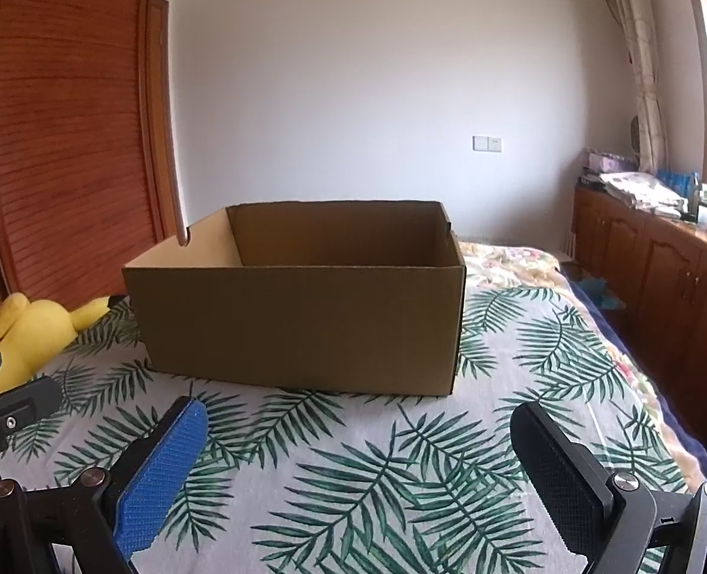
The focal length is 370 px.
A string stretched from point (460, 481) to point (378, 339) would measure 0.124 m.
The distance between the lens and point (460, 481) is 0.219 m.
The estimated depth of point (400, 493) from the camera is 0.215 m.
